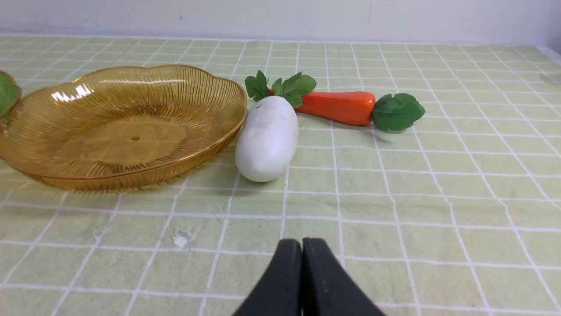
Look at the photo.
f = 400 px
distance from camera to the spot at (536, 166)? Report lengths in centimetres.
approx. 40.4 cm
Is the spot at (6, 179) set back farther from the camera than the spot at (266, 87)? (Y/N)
N
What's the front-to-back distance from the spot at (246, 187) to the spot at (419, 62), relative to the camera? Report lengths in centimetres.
approx. 27.2 cm
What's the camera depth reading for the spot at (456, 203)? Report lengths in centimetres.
approx. 35.4 cm
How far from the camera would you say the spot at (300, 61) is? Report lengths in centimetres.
approx. 64.8 cm
